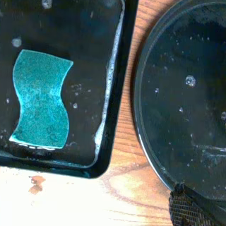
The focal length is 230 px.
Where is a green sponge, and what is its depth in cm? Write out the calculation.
Position in the image: (42, 99)
Opposite edges: (37, 147), (43, 53)
Size in pixels = √((43 - 37)² + (147 - 53)²) = 94 px
True size ≈ 12.3 cm
Distance = focal length · true size / size in pixels = 230 · 12.3 / 94 = 30.1 cm
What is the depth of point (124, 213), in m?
0.34
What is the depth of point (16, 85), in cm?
29.4
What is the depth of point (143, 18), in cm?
34.7
